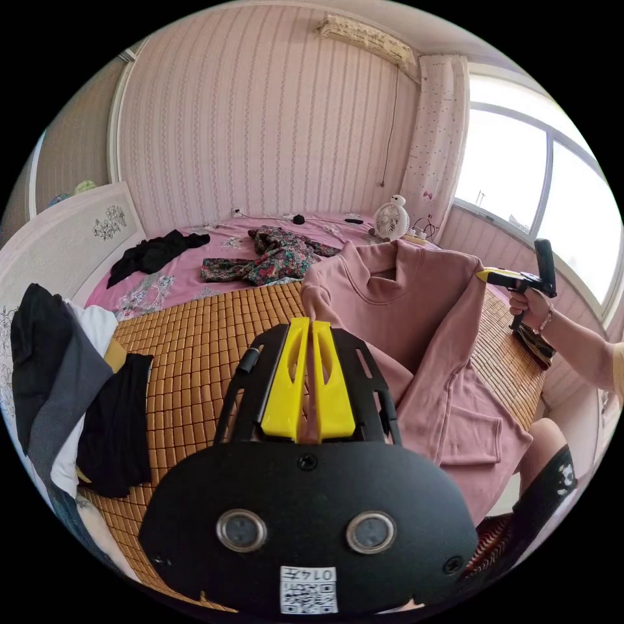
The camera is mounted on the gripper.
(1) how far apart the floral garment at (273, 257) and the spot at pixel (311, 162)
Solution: 166.4 centimetres
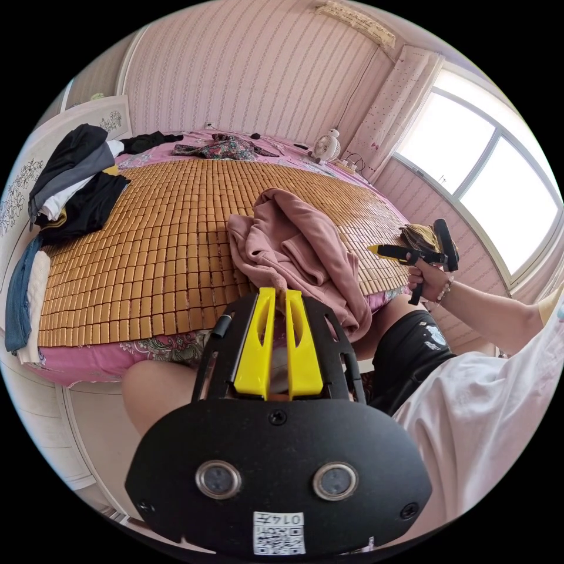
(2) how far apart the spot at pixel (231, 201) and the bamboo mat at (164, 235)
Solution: 24.9 centimetres
